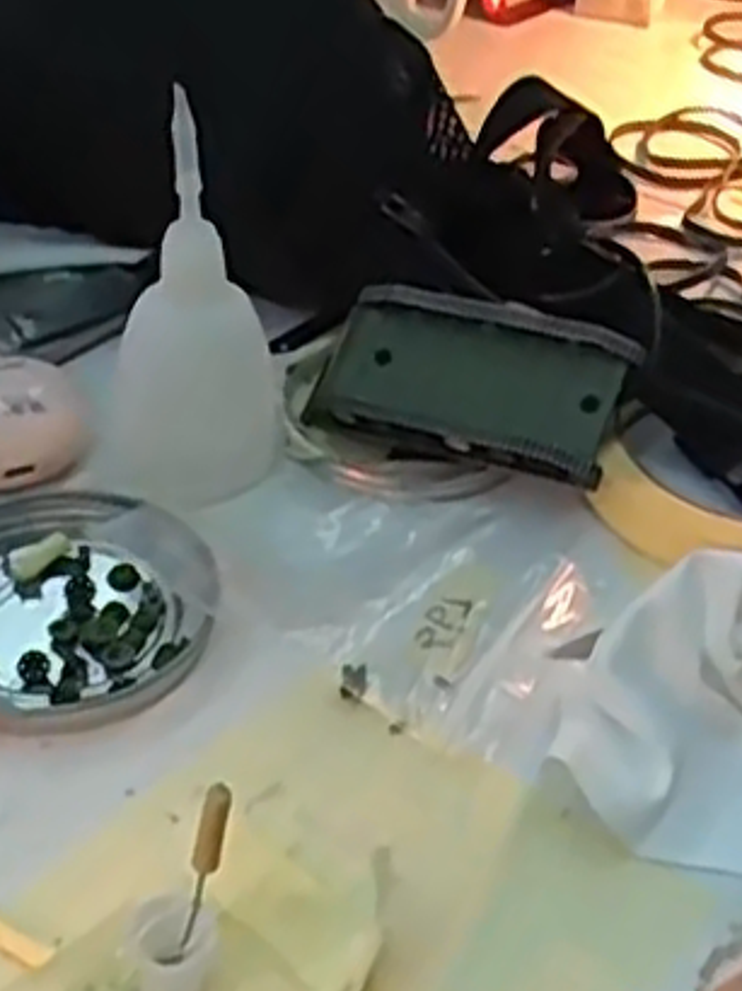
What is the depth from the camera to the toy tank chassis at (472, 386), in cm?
40.1
